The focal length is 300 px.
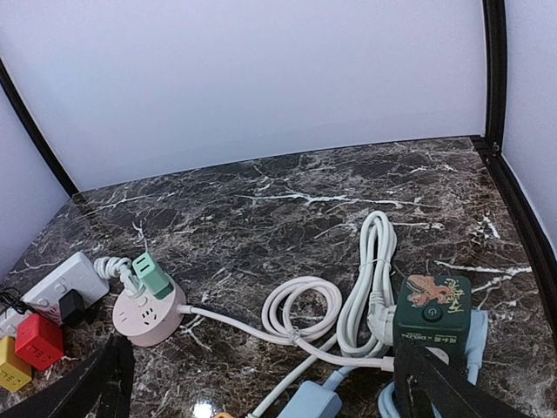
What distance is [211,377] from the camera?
270 millimetres

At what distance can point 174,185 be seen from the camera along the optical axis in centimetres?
63.0

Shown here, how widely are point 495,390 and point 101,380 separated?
0.278 metres

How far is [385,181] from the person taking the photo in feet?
1.378

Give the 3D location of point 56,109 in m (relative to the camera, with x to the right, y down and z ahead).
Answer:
(-0.617, -0.289, 0.674)

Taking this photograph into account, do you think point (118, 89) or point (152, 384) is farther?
point (118, 89)

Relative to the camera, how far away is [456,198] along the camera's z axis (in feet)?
1.136

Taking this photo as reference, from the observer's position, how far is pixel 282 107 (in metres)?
0.541

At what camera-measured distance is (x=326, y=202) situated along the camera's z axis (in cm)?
42.6

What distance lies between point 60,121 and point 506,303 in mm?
1037

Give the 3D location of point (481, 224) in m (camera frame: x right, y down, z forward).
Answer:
(0.258, 0.018, 0.302)

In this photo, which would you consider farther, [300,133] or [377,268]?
[300,133]

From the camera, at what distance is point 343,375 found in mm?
205

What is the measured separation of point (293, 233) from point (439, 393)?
0.339 m

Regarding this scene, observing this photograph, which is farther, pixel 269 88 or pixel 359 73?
pixel 269 88

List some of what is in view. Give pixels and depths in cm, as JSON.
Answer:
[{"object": "dark green cube", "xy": [431, 312], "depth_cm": 17.5}, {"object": "green plug", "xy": [152, 277], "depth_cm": 31.9}, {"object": "pink round socket", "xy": [146, 315], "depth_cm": 32.3}]

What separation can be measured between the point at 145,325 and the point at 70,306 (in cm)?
14.8

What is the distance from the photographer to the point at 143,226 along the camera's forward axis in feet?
1.759
